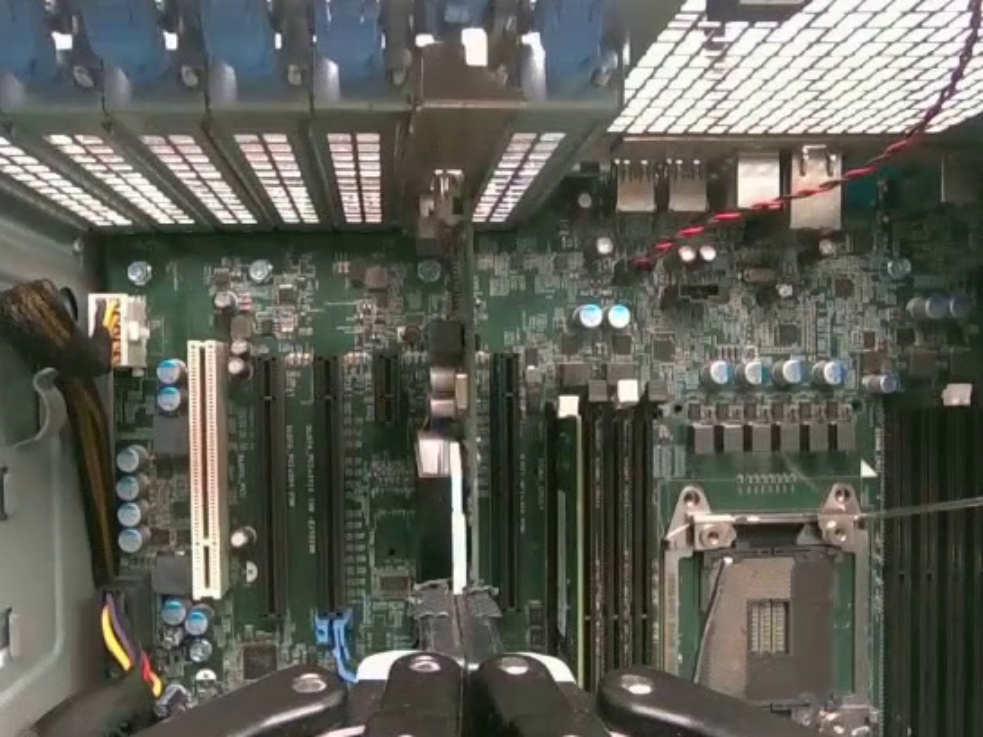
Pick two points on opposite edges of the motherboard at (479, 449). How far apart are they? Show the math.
Physical size ≈ 27.5 cm
Edge pixels: (118, 441), (884, 459)
Size in pixels = sqrt((884 - 118)^2 + (459 - 441)^2) = 766 px
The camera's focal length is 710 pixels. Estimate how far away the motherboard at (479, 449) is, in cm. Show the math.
Distance = focal length * physical size / size in pixels = 710 * 27.5 / 766 = 25.5 cm
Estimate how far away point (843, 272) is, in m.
0.255
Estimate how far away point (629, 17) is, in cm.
14.4
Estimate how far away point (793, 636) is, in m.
0.254
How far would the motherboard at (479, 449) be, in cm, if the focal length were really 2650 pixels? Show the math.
Distance = focal length * physical size / size in pixels = 2650 * 27.5 / 766 = 95.1 cm
